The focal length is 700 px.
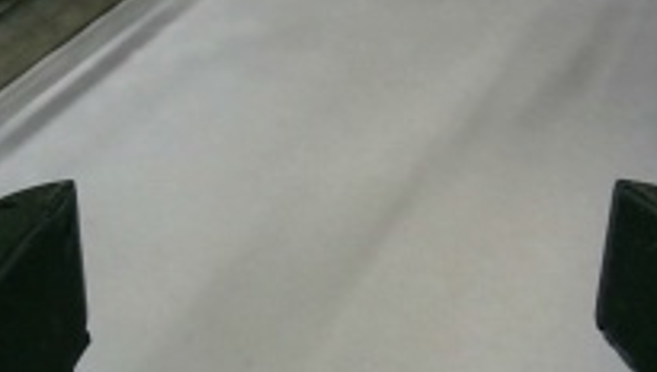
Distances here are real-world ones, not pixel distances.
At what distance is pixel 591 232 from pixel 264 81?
0.434 feet

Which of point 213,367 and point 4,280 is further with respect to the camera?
point 213,367

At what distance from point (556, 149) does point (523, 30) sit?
0.07m

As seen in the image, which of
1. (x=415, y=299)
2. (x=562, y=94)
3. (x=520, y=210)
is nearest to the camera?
(x=415, y=299)

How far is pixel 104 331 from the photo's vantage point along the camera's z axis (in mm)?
204

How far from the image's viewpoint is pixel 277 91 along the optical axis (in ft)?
0.88

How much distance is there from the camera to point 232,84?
0.875ft

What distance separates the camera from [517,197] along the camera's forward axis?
257 mm

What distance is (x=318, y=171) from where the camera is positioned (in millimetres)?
249

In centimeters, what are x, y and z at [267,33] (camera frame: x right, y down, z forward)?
(-2.6, -6.3, 28.6)

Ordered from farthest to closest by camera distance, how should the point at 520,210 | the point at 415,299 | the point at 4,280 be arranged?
the point at 520,210 → the point at 415,299 → the point at 4,280

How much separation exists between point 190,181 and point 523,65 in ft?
0.50

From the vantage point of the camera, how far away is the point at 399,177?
0.25 meters

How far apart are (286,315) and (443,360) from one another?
0.164 feet

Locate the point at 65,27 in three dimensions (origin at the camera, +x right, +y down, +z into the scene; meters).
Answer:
(-0.100, -0.060, 0.256)

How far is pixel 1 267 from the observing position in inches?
2.89

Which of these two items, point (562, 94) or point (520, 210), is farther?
point (562, 94)

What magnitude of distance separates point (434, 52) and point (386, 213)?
8.6 centimetres

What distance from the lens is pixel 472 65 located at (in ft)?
0.96

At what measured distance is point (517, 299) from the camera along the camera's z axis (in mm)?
233

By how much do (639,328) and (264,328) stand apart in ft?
0.45

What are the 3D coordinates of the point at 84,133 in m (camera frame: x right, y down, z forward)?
(-0.087, -0.019, 0.243)

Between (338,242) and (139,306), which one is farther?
(338,242)
